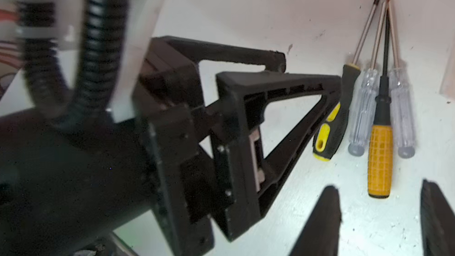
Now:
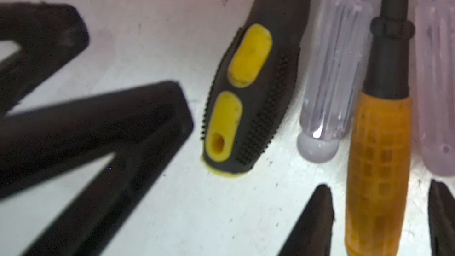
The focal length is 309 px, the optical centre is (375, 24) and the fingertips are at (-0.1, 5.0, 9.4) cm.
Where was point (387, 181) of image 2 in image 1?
[383, 156]
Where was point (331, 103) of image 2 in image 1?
[361, 131]
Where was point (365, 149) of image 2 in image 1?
[374, 144]
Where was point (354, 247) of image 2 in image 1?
[370, 188]
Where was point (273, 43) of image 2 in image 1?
[340, 106]
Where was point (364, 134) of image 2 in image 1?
[373, 138]
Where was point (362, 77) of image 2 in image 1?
[373, 120]
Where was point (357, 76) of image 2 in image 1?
[371, 120]
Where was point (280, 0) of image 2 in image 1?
[342, 91]
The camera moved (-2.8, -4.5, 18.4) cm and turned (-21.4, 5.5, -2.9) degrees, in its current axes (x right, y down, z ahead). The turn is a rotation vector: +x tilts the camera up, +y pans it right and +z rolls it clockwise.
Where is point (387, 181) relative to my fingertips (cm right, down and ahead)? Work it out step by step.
Match in image 1: (383, 156)
Lens distortion: small
With the camera's turn undone = (383, 156) rotated by (21.4, -5.5, 2.9) degrees = (350, 33)
Disparity in y = 33 - 181 = -148 px
Pixels from centre = 33 - 24 = 9 px
Depth = (focal length · move down - pixels from centre · move ahead) / disparity = (309 · (-4.5) - 9 · 18.4) / (-148) = (-1390.5 - 165.6) / (-148) = -1556.1 / (-148) = 10.5 cm
Right of the camera ≈ 0.4 cm
Down from the camera ≈ 5.0 cm
From the fingertips = (right, down, depth) - fingertips = (0.4, 5.0, 10.5) - (-0.1, 5.0, 9.4) = (0.5, 0.0, 1.1) cm
Between the fingers? maybe
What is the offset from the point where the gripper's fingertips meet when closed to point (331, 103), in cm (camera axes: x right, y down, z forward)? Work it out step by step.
Match in image 1: (361, 131)
Lens distortion: small, but non-square pixels can throw off triangulation
Estimated depth ≈ 11.1 cm
Right of the camera = (x - centre x) · depth / focal length = (331 - 375) · 11.1 / 309 = -1.6 cm
Down from the camera = (y - centre y) · depth / focal length = (103 - 24) · 11.1 / 309 = 2.8 cm
From the fingertips = (right, down, depth) - fingertips = (-1.6, 2.8, 11.1) - (-0.1, 5.0, 9.4) = (-1.5, -2.2, 1.7) cm
Between the fingers? no
